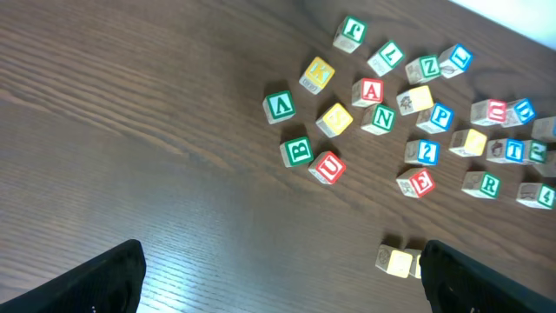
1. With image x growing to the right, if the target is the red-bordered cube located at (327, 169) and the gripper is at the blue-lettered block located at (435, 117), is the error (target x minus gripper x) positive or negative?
negative
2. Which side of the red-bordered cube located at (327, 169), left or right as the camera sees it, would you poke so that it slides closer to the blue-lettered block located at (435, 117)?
left
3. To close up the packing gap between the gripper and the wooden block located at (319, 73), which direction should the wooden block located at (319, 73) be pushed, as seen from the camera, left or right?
left
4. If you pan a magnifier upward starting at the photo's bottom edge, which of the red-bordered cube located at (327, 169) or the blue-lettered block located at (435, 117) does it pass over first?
the red-bordered cube
